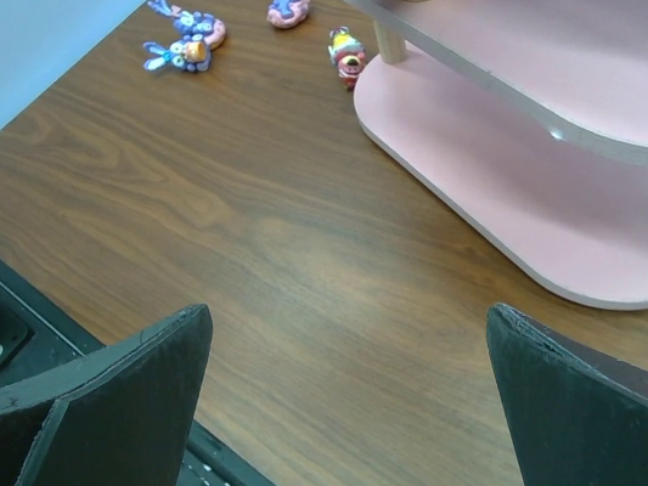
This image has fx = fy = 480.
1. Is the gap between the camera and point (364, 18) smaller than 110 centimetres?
yep
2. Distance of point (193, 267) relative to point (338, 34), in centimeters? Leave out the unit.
32.8
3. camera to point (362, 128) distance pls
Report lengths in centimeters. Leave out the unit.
51.7
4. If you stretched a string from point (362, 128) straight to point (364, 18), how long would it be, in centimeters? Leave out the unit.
22.2
